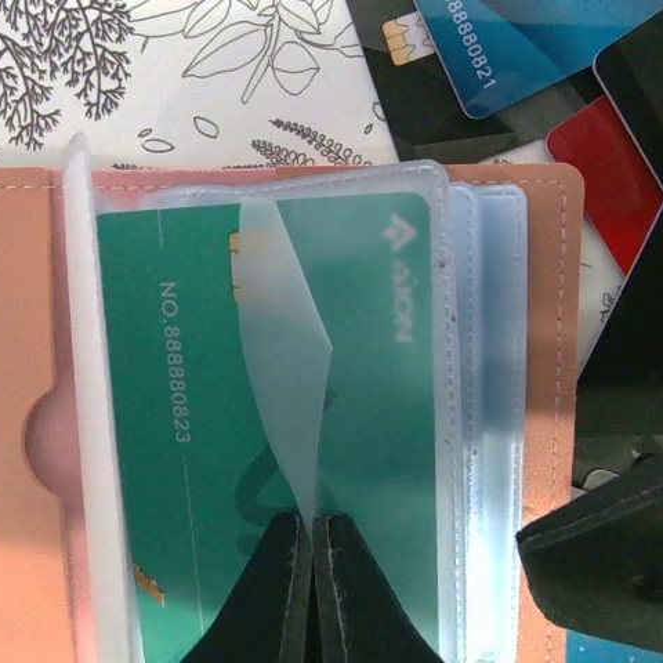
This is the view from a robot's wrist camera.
Q: With x increasing rightward in the image, would sorting the list [the red card seen at <587, 144>, the teal card seen at <205, 489>] by descending x leave it unchanged?
A: yes
Q: If the teal card seen at <205, 489> were knocked straight sideways toward the farther of the photo's left and right edges, which edge would it head for, right or left?
A: right
Q: To drag a selection box from the center of the red card seen at <587, 144> to the center of the blue VIP card seen at <514, 44> in top-origin pixel coordinates, would the y displacement be negative or positive?
A: negative
Q: In the camera view, is neither 'the gripper is left of the red card seen at <587, 144>' nor 'the red card seen at <587, 144> is right of the gripper' false?
A: yes
